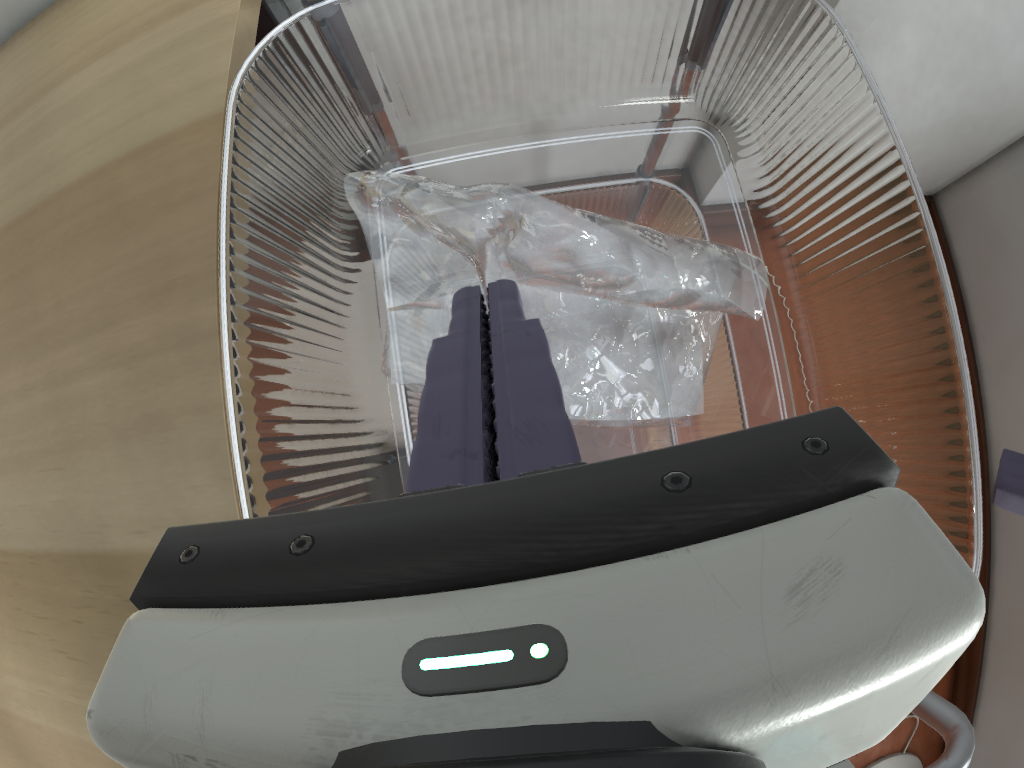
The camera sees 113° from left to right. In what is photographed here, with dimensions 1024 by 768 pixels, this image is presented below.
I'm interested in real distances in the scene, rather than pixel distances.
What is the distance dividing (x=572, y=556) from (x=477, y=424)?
0.181 ft

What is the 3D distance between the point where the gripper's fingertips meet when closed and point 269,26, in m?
0.342

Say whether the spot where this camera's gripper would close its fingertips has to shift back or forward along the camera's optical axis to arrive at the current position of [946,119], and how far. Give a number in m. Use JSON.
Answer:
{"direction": "forward", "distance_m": 0.313}

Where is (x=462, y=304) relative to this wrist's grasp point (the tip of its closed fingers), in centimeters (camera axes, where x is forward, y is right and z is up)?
(-2.3, -0.9, -0.1)

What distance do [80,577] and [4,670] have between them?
14.9cm

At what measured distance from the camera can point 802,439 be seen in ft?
0.241

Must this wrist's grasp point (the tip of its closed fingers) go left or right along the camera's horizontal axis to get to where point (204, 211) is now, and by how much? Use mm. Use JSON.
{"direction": "left", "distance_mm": 132}

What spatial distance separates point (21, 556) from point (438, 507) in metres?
0.305

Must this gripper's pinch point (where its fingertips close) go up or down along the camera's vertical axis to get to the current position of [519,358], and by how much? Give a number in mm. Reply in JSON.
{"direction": "down", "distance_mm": 23}

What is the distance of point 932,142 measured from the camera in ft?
1.955

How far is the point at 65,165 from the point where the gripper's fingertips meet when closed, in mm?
280

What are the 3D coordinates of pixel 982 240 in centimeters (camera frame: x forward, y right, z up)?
(71.1, 95.2, 29.0)

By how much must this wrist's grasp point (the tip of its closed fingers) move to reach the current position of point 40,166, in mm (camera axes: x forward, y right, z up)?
(6, -293, 110)

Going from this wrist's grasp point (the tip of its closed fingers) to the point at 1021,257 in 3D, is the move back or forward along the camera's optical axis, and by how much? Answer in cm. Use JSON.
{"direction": "forward", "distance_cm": 40.8}

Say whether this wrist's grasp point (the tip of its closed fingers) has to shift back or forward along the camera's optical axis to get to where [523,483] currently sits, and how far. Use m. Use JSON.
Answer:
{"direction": "back", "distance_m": 0.127}

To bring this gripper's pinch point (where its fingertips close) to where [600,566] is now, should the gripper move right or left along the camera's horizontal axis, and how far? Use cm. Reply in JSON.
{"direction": "right", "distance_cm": 2.0}

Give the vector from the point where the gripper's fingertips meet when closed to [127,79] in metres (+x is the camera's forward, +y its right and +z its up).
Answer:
(0.006, -0.222, 0.154)

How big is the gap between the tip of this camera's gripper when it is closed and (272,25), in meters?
0.341

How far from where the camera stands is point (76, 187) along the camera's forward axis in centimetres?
20.7

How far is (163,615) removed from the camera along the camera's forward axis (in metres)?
0.063
